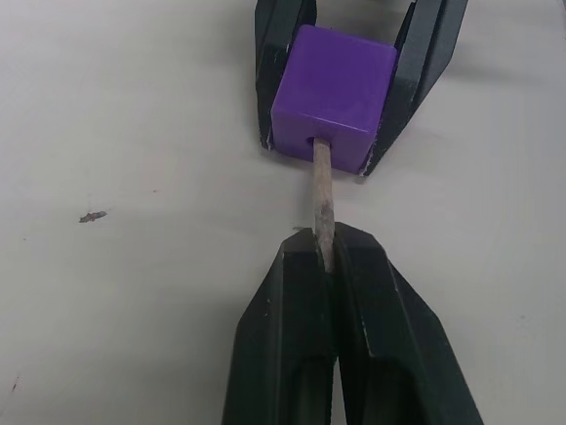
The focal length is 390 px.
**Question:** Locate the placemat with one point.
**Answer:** I can't find the placemat in this picture.

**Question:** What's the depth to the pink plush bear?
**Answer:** I can't answer that: there isn't a pink plush bear in the photo.

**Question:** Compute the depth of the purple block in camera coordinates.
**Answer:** I'd say 0.107 metres.

